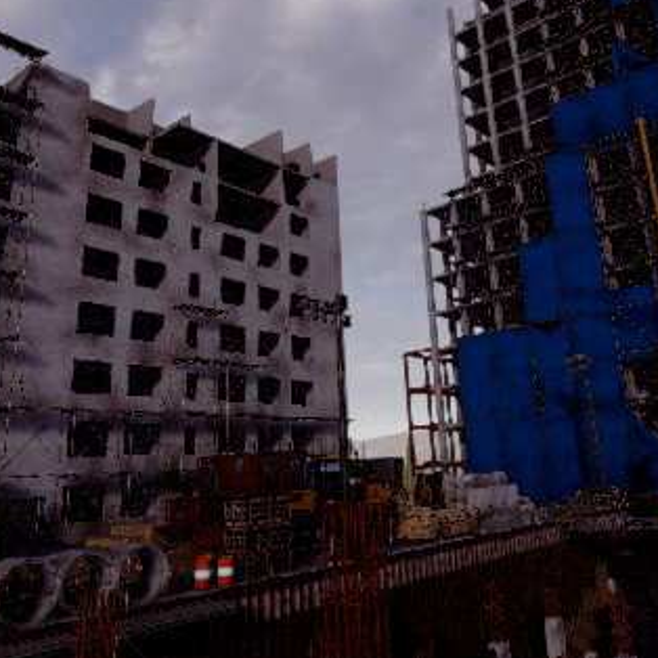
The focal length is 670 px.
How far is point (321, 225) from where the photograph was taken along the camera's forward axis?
67.4 metres

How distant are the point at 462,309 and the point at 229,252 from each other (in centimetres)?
2467

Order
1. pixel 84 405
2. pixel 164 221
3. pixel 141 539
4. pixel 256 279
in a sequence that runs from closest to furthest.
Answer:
pixel 141 539
pixel 84 405
pixel 164 221
pixel 256 279

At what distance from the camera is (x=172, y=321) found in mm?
52552

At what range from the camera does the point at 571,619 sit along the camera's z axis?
41.1 m

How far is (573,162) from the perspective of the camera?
61375mm

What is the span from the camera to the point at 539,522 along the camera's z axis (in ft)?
135

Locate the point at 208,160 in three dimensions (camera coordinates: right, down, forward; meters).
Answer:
(-10.57, -15.13, 59.09)

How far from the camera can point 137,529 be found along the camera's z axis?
42.6 meters

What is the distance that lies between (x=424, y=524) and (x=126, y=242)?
99.4ft

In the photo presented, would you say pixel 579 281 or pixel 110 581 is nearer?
pixel 110 581

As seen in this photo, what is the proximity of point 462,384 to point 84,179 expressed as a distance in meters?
39.4

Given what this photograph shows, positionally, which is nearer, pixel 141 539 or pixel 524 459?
pixel 141 539

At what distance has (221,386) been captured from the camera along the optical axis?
65.2 meters

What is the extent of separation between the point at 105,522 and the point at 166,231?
2195cm

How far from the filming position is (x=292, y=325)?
62038mm

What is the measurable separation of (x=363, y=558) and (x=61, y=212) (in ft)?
149

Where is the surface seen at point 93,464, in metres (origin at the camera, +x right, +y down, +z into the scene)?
(-15.21, 8.54, 46.35)

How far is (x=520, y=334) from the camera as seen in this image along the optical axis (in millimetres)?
63275

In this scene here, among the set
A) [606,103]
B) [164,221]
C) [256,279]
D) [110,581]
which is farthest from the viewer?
[606,103]

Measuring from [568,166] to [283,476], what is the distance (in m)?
39.1

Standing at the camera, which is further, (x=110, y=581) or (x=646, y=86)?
(x=646, y=86)

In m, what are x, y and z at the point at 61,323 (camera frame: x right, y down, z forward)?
(-17.54, -0.58, 46.10)
